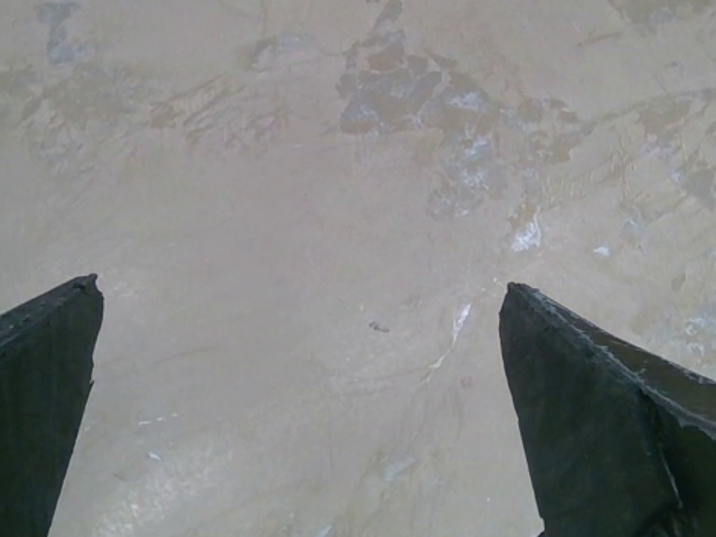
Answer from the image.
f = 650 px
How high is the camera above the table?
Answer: around 397 millimetres
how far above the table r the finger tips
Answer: around 250 millimetres
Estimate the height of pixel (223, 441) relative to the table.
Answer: around 0 millimetres
